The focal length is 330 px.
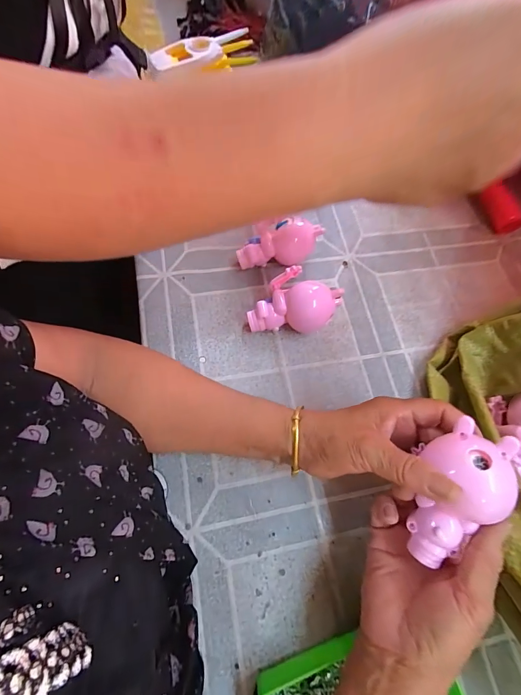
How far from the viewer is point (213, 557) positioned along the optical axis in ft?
0.96

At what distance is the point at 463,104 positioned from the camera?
119 millimetres

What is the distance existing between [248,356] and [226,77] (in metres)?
0.27

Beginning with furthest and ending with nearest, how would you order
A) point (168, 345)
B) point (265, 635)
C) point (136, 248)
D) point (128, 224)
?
point (168, 345), point (265, 635), point (136, 248), point (128, 224)

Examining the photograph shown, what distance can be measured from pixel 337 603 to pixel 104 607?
0.21 m

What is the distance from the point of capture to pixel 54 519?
16.4 cm

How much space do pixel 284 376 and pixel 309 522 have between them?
144mm

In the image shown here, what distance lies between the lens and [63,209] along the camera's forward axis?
12.7 cm

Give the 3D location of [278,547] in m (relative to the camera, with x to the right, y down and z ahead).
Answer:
(0.016, 0.182, 0.301)

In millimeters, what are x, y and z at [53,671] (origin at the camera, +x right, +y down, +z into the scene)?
(-75, 117, 120)

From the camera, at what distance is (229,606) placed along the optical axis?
28.1cm

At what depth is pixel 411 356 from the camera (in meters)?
0.38

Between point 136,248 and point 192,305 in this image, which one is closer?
point 136,248

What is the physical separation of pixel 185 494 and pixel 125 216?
0.856ft

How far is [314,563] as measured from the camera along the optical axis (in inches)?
11.82

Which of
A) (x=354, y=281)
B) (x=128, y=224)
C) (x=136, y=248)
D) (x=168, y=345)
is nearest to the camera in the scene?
(x=128, y=224)

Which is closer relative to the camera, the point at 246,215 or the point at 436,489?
the point at 246,215

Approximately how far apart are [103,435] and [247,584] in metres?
0.19

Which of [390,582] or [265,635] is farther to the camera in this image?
[265,635]

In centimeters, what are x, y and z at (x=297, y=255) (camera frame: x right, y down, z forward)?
(4.3, -10.6, 38.2)

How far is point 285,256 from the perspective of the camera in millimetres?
381

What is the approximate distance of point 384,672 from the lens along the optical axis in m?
0.21

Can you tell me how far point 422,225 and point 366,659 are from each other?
454mm
